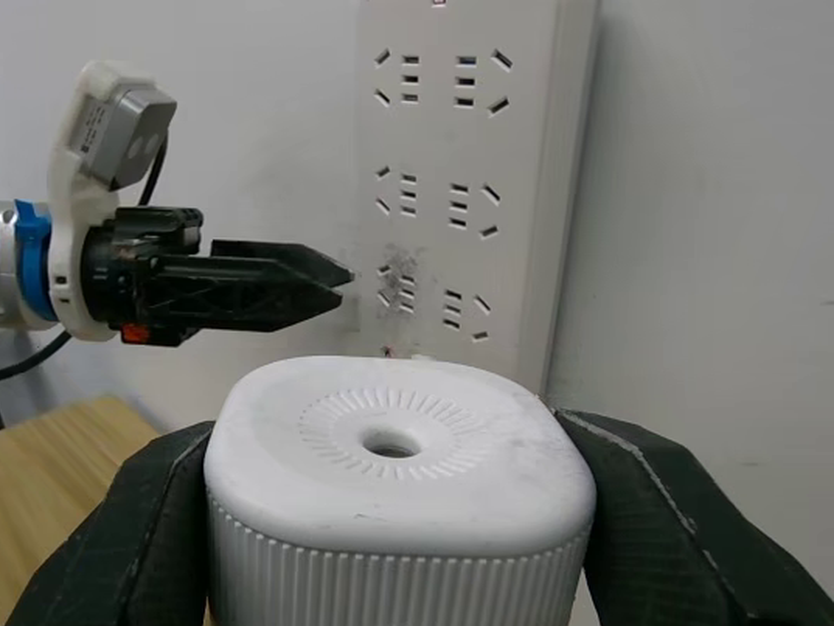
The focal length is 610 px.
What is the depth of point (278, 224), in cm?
30.5
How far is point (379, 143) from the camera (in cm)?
20.6
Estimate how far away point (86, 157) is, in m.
0.219
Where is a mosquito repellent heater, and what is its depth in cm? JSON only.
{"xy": [398, 514], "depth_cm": 7.1}
